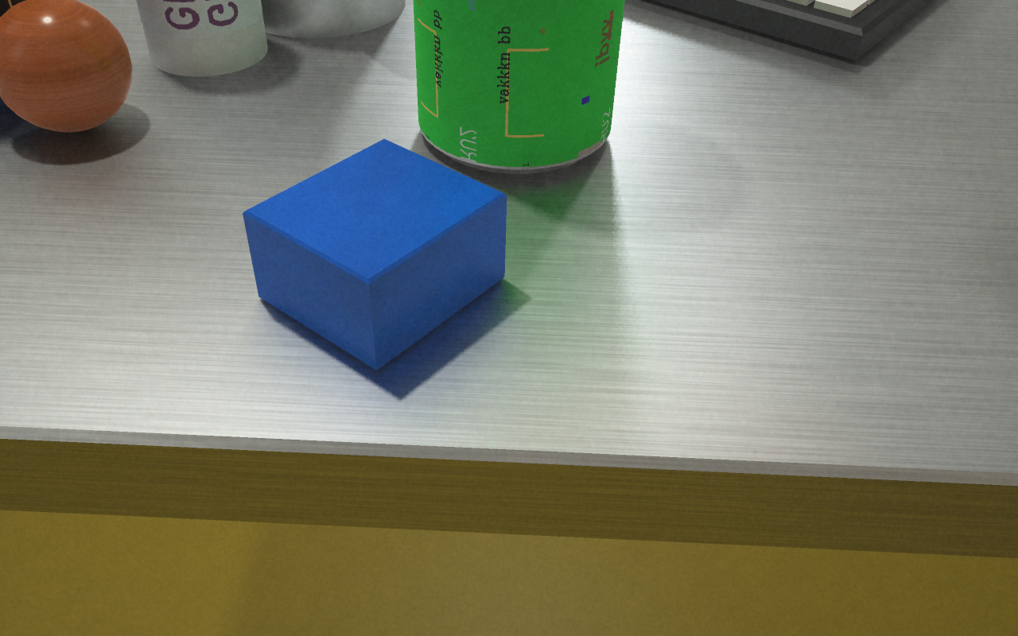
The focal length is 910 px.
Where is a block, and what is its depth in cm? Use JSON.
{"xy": [378, 249], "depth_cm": 21.3}
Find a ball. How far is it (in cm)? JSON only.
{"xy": [62, 64], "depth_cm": 27.9}
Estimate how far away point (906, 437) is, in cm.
20.9
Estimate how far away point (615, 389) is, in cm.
21.9
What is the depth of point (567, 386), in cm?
21.9
